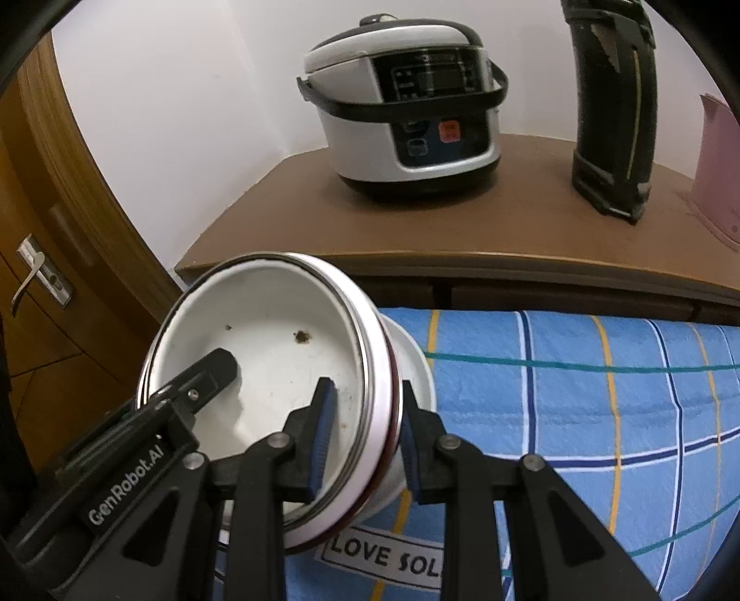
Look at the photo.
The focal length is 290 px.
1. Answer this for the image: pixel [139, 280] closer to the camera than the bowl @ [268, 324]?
No
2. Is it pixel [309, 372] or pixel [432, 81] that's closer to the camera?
Of pixel [309, 372] and pixel [432, 81], the lower depth value goes to pixel [309, 372].
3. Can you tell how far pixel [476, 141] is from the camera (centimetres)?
As far as I can tell, pixel [476, 141] is 22.2 cm from the camera.
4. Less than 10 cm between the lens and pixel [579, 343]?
No
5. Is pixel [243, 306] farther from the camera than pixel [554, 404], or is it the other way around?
Of the two, pixel [243, 306] and pixel [554, 404], the farther is pixel [554, 404].
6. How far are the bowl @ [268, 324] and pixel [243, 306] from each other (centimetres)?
A string stretched from the bowl @ [268, 324] to pixel [243, 306] would measure 1.6 cm.
